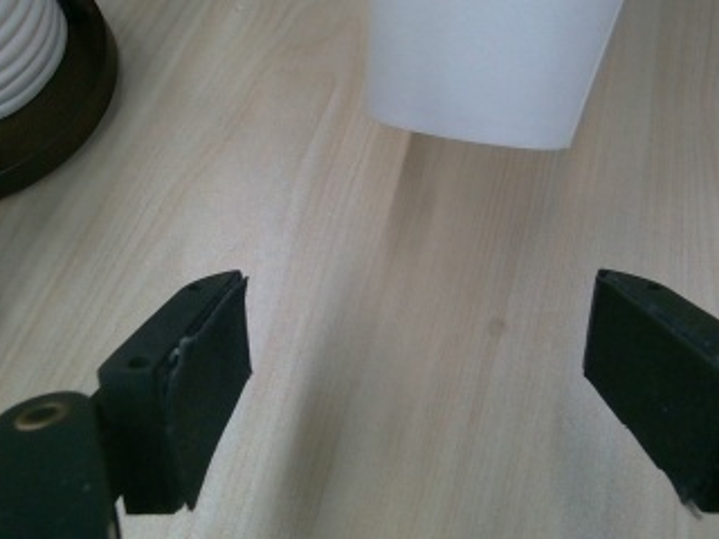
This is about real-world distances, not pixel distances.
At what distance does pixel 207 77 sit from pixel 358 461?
0.148 m

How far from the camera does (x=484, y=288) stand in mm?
162

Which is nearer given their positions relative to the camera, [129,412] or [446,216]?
[129,412]

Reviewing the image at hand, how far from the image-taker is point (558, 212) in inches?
6.84

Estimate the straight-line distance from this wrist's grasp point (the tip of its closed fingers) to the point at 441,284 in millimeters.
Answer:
51

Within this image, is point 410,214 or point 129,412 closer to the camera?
point 129,412

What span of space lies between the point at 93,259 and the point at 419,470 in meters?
0.122

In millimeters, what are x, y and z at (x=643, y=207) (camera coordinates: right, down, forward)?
(105, -23, 176)

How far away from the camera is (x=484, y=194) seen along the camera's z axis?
17.5 cm

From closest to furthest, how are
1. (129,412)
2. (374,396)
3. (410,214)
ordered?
(129,412), (374,396), (410,214)

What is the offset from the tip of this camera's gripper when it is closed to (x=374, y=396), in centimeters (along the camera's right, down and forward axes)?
(-0.8, 3.1, 3.5)

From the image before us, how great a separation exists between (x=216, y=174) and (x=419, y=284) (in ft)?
0.263

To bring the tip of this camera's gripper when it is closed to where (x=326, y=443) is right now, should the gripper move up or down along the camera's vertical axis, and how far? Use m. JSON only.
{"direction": "down", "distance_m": 0.044}

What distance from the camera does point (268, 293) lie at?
0.158 metres

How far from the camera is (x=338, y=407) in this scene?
14.7cm

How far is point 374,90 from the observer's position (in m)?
0.114

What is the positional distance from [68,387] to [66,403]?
0.095m

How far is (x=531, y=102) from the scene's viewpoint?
0.100 m

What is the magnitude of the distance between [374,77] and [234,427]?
10.4 cm

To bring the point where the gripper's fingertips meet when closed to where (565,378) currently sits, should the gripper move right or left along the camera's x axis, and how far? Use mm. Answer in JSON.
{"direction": "right", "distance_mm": 53}

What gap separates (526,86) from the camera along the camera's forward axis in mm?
98

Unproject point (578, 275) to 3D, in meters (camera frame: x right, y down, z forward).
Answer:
(0.075, 0.002, 0.166)

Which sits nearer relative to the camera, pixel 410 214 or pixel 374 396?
pixel 374 396

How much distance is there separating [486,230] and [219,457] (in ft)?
0.369

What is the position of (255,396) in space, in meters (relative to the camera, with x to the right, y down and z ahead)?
(-0.031, 0.038, 0.147)

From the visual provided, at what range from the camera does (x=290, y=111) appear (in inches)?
7.20

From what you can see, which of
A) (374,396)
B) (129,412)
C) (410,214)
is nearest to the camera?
(129,412)
